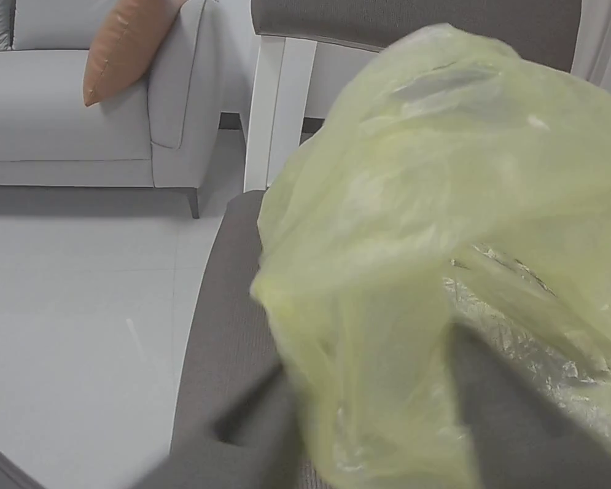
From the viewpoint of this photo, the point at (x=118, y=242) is 0.880 meters away.
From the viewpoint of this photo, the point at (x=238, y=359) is 0.192 meters away.
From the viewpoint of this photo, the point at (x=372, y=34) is 0.250 meters away.
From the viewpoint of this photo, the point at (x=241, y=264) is 0.258 meters away.
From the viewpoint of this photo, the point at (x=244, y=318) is 0.216 meters away.
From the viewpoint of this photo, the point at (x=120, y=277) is 0.789 meters away.
